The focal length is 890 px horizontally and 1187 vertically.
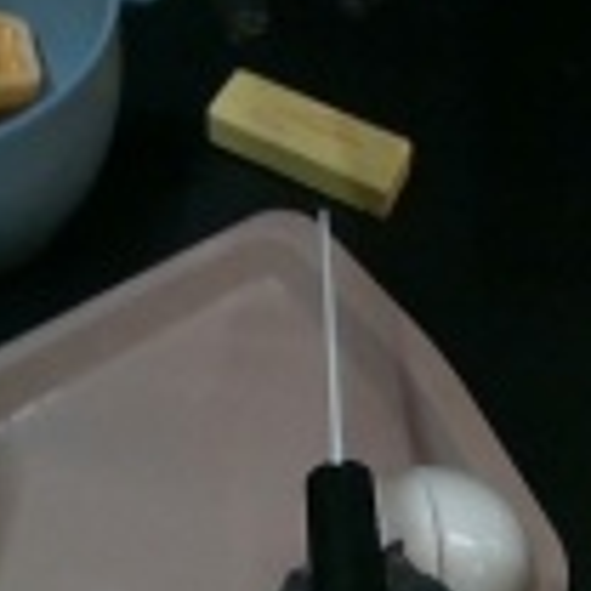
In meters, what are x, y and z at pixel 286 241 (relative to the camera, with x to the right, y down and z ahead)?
(-0.003, -0.014, 0.330)

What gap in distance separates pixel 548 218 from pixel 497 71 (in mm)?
77

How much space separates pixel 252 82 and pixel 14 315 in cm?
12.4

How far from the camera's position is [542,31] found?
0.421m

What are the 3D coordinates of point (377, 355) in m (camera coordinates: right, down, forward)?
(0.028, 0.015, 0.302)

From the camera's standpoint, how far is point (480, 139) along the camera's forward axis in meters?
0.378

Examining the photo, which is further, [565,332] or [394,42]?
[394,42]

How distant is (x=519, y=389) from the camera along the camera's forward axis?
0.981ft

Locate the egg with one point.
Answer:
(468, 542)

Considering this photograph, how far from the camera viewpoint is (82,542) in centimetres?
26.8

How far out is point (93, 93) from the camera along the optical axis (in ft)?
1.083

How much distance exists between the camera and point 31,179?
0.320 metres

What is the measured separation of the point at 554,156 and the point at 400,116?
6.5 centimetres

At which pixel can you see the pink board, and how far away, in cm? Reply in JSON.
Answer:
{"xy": [144, 394], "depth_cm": 30.0}

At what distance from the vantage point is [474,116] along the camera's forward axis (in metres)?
0.386

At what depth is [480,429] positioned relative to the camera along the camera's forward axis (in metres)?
0.274

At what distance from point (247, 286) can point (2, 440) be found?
0.093m
